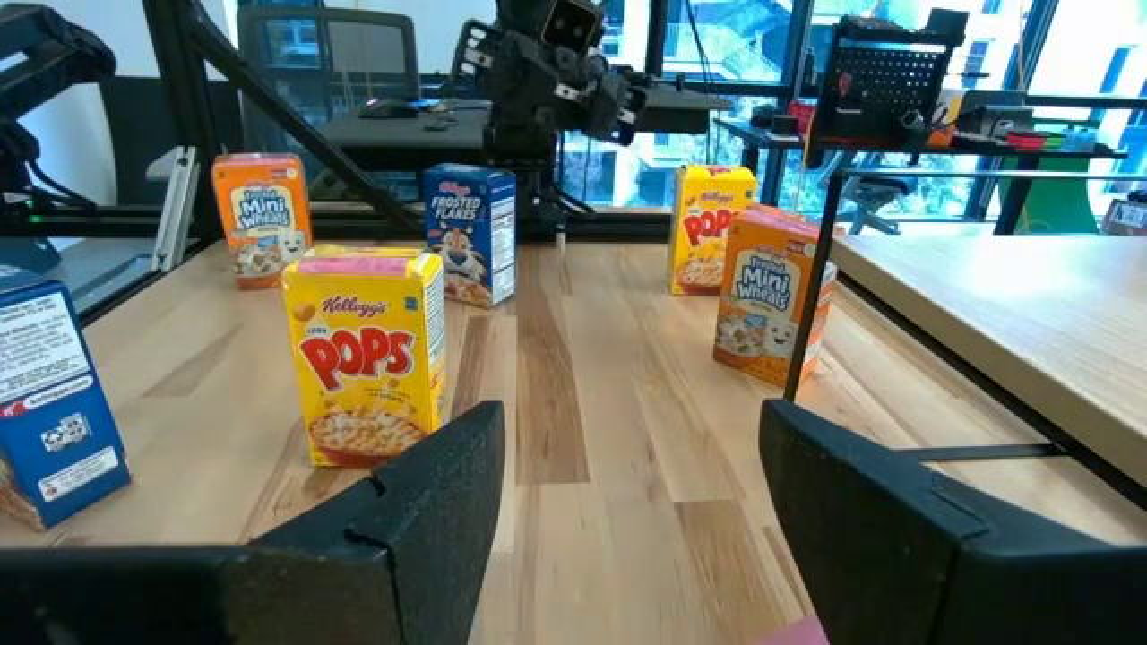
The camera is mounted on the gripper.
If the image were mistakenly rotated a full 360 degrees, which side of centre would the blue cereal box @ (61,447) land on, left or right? left
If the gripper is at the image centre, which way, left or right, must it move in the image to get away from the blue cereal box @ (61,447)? right
